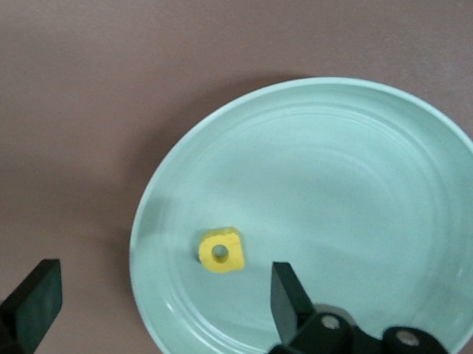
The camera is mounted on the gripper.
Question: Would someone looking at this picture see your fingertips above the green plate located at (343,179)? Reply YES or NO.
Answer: NO.

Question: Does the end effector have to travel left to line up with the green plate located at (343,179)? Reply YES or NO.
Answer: NO.

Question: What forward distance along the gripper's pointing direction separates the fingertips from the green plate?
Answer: 4.3cm.

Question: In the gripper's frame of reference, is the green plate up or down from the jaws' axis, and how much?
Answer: Up: 3.2cm.

